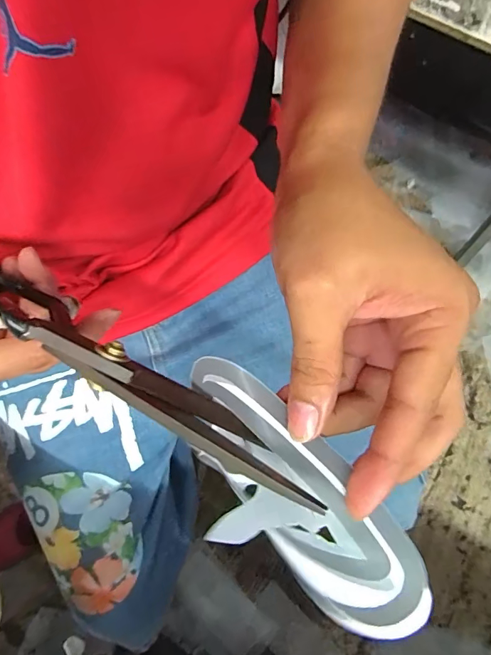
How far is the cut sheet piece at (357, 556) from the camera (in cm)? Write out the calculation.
Endpoints: (191, 382), (432, 608)
Actual size ≈ 14.7 cm
Apparent size = √((432 − 191)² + (608 − 382)²) = 330 px
Focal length ≈ 420 px
Distance from the camera = focal length × actual size / apparent size = 420 × 14.7 / 330 = 18.7 cm
